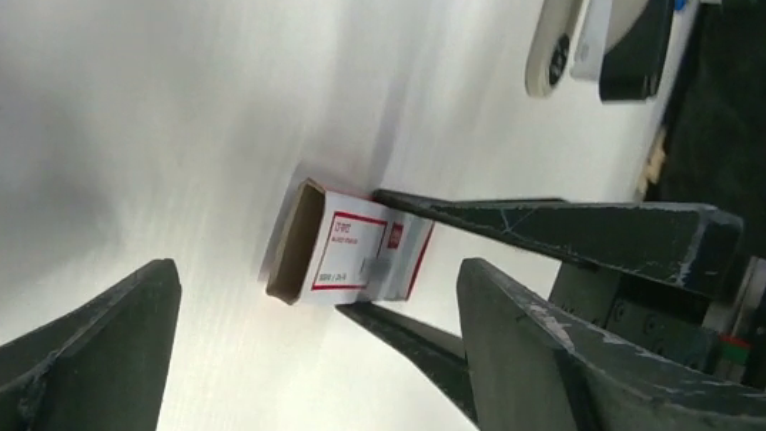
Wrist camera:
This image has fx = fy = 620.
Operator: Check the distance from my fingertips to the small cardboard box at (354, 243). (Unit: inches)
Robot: About 2.8 in straight-line.
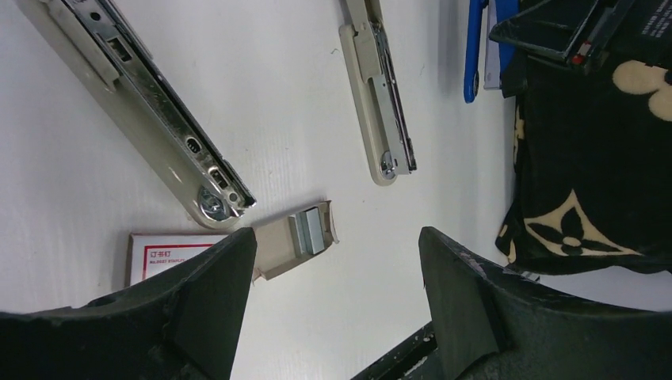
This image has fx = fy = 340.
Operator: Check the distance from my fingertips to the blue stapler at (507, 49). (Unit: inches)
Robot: About 12.4 in straight-line.
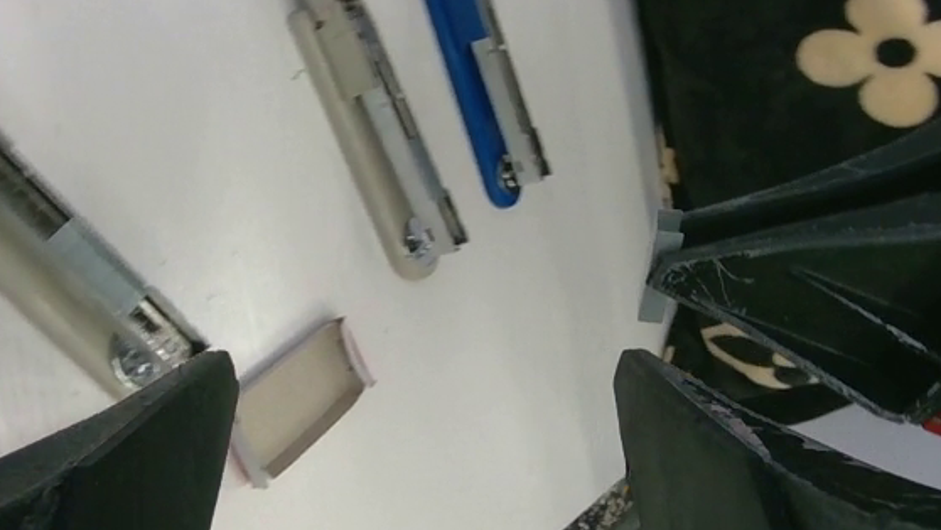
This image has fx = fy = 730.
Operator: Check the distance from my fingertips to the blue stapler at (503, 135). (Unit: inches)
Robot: About 13.1 in straight-line.
